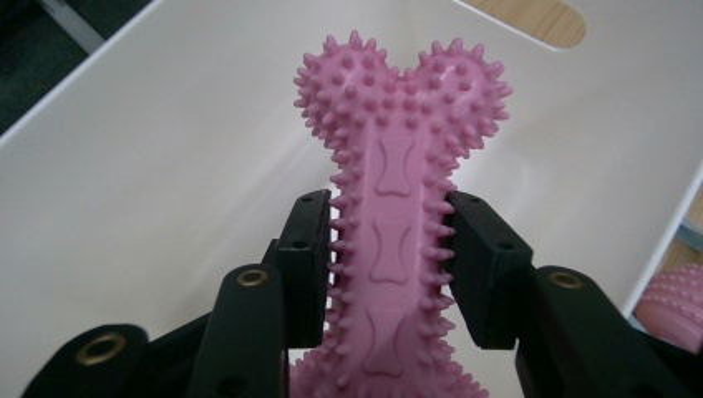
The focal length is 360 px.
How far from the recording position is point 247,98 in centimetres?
20.3

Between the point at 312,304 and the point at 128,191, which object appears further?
the point at 128,191

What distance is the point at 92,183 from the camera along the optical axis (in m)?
0.154

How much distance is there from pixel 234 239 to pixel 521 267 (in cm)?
21.2

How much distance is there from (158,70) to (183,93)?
0.018m

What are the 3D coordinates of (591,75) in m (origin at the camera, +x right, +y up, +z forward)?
(0.124, 0.064, 0.185)

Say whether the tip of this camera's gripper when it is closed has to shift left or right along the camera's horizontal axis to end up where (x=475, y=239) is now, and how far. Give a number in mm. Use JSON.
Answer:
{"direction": "right", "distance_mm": 17}

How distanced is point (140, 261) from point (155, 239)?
0.014m

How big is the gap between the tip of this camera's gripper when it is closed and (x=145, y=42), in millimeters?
116

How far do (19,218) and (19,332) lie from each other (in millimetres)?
42

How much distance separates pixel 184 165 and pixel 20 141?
75 millimetres

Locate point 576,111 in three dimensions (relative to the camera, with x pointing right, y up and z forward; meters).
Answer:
(0.128, 0.050, 0.204)

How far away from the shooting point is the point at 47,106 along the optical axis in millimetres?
123

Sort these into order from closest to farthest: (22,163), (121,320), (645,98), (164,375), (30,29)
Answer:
1. (164,375)
2. (22,163)
3. (645,98)
4. (121,320)
5. (30,29)

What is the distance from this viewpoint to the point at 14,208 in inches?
5.22

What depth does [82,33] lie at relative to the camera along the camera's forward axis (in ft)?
3.662

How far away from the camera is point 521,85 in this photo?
0.218 meters

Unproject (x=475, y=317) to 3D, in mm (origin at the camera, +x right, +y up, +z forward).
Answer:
(27, -26, 80)

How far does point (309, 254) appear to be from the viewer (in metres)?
0.072

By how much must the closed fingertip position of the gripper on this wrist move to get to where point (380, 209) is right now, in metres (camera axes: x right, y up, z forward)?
(-0.003, 0.005, -0.031)

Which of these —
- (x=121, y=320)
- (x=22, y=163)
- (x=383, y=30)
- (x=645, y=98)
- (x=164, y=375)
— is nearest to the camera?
(x=164, y=375)

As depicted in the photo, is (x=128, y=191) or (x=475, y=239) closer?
(x=475, y=239)

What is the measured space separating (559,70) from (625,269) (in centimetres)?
12.9

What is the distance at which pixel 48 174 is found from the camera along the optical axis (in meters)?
0.136

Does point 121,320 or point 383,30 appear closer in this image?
point 121,320

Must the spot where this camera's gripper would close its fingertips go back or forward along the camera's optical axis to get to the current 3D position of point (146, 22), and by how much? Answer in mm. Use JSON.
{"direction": "forward", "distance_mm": 22}

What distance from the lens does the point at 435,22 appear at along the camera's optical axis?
0.727 ft
